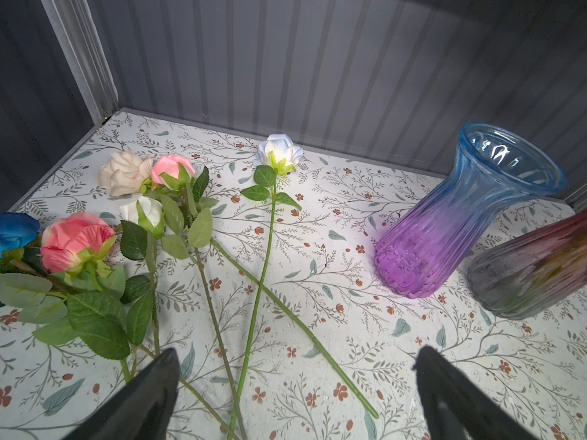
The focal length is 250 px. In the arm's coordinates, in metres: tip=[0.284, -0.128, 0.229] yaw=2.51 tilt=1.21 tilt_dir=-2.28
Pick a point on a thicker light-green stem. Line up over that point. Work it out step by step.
Thicker light-green stem: at (271, 295)
Where the gripper would land: (254, 423)
Offset right in the image: about 0.010 m
Offset up in the image: about 0.127 m
Image right, in the arm's axes = (cos(yaw), sin(yaw)) = (cos(2.51), sin(2.51)) = (-0.807, 0.590)
Image up, in the arm's axes = (-sin(yaw), cos(yaw)) = (-0.590, -0.807)
Move = offset right * image right + offset up * image up = 0.010 * (-0.807, 0.590) + 0.127 * (-0.590, -0.807) = (-0.083, -0.097) m
Goal = tip + move = (0.284, -0.128) + (-0.083, -0.097) = (0.201, -0.225) m
Distance to move = sqrt((-0.083)^2 + (-0.097)^2) = 0.128 m
Lined up already (within 0.02 m)? 0.128 >= 0.02, so no
